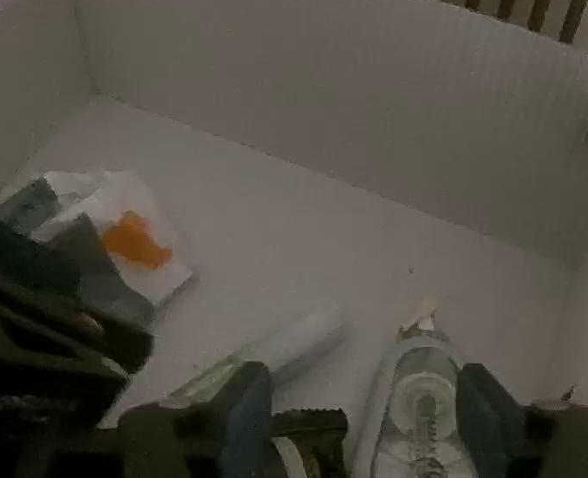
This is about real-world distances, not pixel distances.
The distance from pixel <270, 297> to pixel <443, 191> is 0.090 meters.
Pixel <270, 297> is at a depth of 0.273 meters.
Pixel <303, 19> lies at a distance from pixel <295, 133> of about 0.064 meters.
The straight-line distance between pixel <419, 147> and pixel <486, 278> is 0.065 meters.
